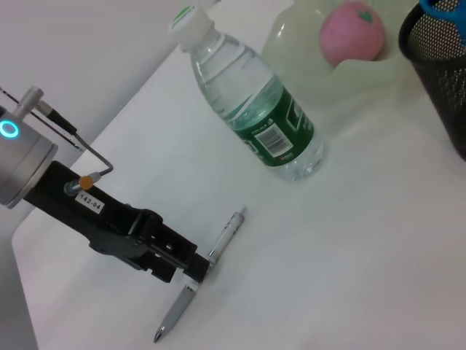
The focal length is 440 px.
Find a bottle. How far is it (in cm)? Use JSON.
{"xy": [242, 89], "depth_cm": 35.0}
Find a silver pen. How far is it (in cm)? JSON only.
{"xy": [182, 302], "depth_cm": 39.8}
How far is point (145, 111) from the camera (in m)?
0.776
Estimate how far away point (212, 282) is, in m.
0.403
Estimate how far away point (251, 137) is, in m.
0.376
